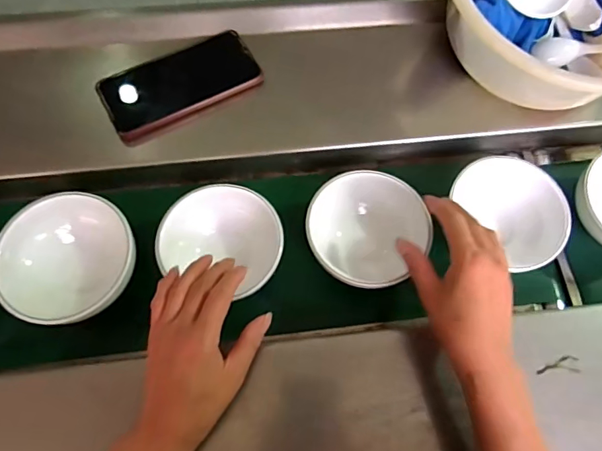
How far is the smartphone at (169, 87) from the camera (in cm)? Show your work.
Opposite edges: (107, 116), (250, 50)
True size parallel to the image plane ≈ 16.8 cm
Size in the image = √((250 − 107)² + (116 − 50)²) = 157 px
Focal length ≈ 460 px
Depth = focal length × true size / size in the image = 460 × 16.8 / 157 = 49.2 cm
